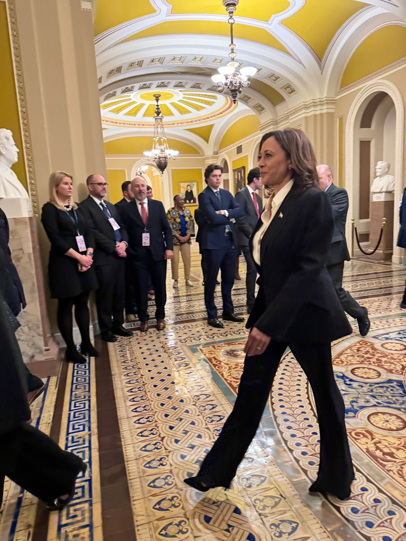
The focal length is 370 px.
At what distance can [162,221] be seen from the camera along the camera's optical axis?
4.24 m

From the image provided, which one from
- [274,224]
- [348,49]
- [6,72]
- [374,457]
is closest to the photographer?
[274,224]

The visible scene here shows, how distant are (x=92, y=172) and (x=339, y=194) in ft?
9.09

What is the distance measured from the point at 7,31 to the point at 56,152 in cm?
109

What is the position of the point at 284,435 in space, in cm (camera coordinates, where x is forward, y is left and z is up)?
(215, -48, -96)

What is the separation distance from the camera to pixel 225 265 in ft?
14.2

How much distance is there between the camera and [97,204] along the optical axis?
12.2ft

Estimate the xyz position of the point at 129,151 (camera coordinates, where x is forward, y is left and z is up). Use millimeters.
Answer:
(16844, 3359, 5414)

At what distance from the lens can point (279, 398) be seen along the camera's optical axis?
258 centimetres

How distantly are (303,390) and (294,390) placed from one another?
6 centimetres

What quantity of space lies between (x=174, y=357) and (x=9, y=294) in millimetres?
1617

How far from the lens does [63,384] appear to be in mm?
2941

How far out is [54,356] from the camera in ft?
10.5

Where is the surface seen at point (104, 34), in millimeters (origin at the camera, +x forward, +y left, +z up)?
(7375, 1966, 4718)

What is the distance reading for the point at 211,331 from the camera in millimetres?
4102

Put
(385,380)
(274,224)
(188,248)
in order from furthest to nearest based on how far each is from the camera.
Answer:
1. (188,248)
2. (385,380)
3. (274,224)

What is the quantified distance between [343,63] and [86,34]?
271 inches

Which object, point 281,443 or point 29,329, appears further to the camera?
point 29,329

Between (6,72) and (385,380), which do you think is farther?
(6,72)

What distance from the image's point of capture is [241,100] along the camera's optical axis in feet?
37.4

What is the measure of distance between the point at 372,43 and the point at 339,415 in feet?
29.1

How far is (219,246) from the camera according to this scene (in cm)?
418

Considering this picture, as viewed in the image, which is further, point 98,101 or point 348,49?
point 348,49
